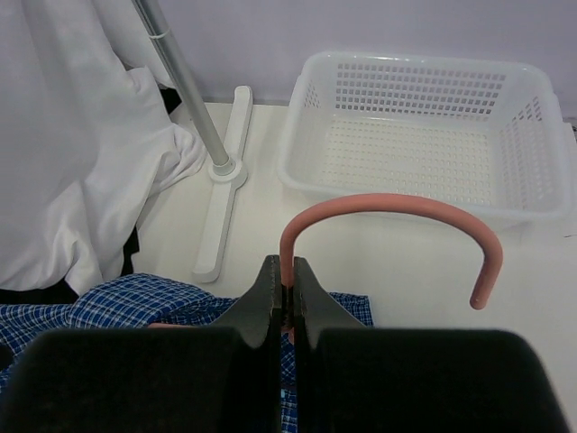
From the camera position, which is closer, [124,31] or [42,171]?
[42,171]

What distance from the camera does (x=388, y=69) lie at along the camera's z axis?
54.7 centimetres

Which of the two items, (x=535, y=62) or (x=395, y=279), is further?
(x=535, y=62)

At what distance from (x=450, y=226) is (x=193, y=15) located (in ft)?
1.656

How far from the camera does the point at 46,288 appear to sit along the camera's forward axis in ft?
1.280

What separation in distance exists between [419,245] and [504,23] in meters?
0.330

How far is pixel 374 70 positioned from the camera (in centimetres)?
55.2

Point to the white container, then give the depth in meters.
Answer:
(416, 60), 0.532 meters

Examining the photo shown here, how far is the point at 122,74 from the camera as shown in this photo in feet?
1.672

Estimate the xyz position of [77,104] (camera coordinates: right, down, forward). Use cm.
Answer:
(-30.2, -16.3, 49.0)

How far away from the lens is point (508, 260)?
47.0 centimetres

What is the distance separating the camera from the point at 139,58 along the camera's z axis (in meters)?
0.541

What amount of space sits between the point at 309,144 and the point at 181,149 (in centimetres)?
21.5

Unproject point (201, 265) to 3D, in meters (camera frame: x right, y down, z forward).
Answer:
(-0.123, 0.061, 0.479)

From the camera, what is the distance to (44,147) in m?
0.444

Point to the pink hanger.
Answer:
(387, 205)

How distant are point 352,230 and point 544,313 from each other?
261 mm

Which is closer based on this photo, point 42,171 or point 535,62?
point 42,171

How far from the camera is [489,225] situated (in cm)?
44.9
